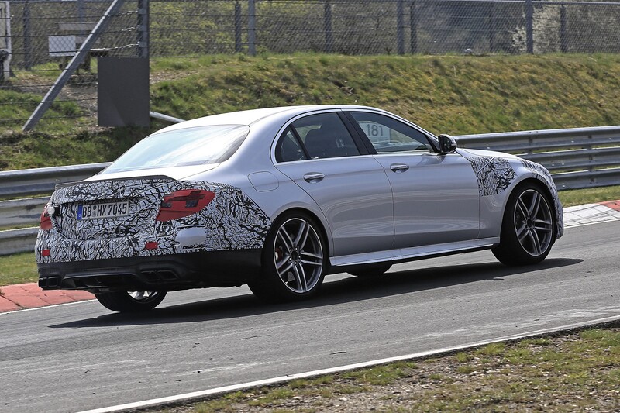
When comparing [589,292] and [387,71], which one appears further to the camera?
[387,71]

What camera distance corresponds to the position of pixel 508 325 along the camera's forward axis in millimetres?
14305

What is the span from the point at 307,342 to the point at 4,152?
1943cm

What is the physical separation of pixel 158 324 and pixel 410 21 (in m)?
31.9

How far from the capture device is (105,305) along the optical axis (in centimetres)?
1844

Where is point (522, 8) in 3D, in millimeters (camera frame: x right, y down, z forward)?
(4988, -4652, 52969)

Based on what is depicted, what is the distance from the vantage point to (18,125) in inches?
1345

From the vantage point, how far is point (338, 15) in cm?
4525

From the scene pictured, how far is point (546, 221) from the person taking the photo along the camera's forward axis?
2070cm

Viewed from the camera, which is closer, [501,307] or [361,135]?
[501,307]

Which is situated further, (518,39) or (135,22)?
(518,39)

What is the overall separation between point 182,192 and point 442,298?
235 cm

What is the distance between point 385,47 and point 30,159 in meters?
16.9

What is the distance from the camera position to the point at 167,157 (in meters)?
17.4

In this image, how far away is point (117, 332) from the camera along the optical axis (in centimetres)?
1582

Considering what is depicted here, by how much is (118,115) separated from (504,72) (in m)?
17.2

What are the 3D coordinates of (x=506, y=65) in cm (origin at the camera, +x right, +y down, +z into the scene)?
(443, -318, 5097)

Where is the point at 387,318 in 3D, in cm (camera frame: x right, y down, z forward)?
(53, 76, 1534)

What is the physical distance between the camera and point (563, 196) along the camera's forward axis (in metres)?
33.7

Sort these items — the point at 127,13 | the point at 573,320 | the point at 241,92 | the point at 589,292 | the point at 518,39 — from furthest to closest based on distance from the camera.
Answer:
the point at 518,39
the point at 241,92
the point at 127,13
the point at 589,292
the point at 573,320

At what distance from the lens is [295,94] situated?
4119cm

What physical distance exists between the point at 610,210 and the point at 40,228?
14355 millimetres

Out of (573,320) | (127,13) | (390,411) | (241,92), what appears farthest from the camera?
(241,92)
